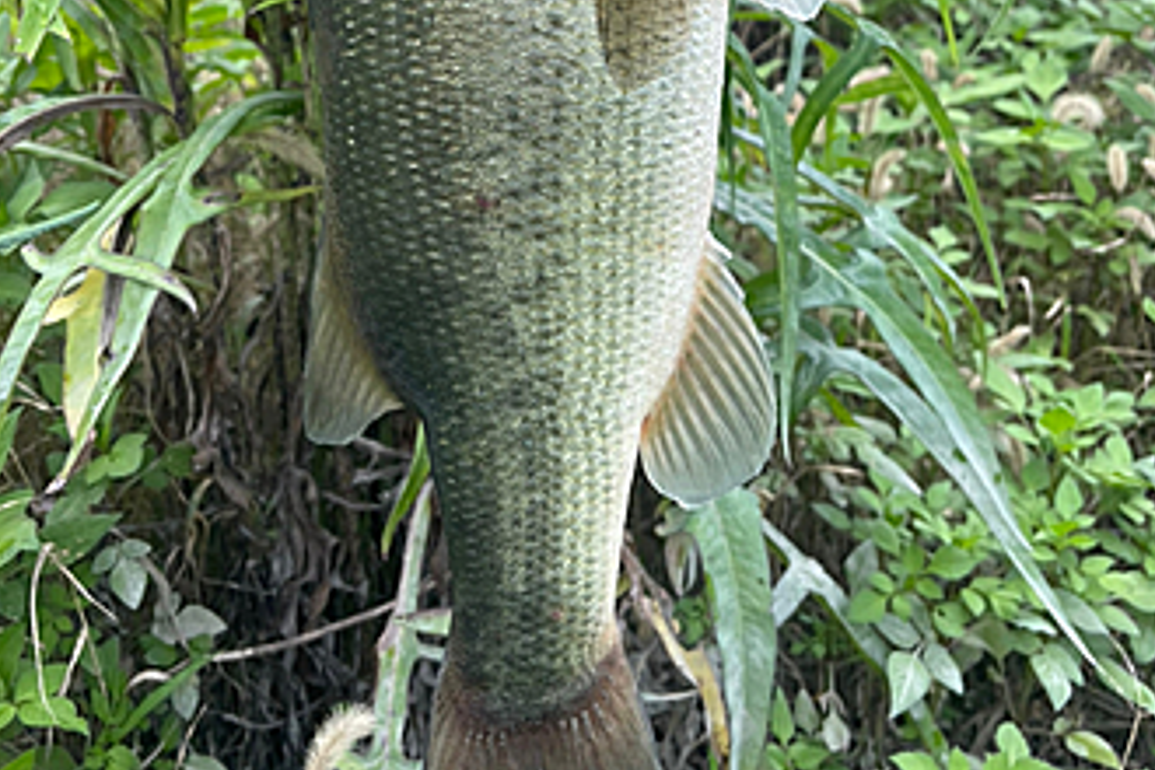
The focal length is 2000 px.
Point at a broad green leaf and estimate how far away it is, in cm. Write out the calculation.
Pixel: (925, 386)
Edge pixels: (736, 187), (1093, 663)
Apparent size = √((1093 − 736)² + (663 − 187)²) = 595 px
Real size ≈ 18.0 cm
Depth = focal length × real size / apparent size = 2000 × 18.0 / 595 = 60.5 cm
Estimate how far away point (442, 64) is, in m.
0.461
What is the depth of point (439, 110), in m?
0.466
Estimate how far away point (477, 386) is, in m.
0.485
